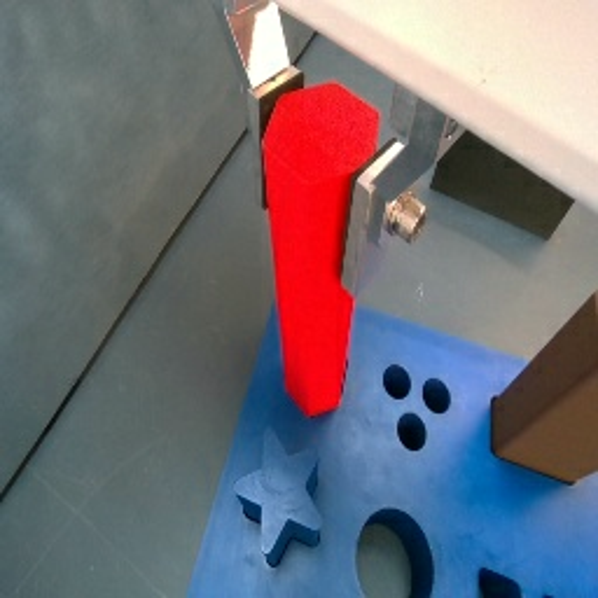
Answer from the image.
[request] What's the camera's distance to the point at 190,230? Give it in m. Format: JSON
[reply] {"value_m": 0.37}
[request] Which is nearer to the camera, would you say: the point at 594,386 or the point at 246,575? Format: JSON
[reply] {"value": "point at 594,386"}
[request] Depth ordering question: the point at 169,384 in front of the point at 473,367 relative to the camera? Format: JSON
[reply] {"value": false}
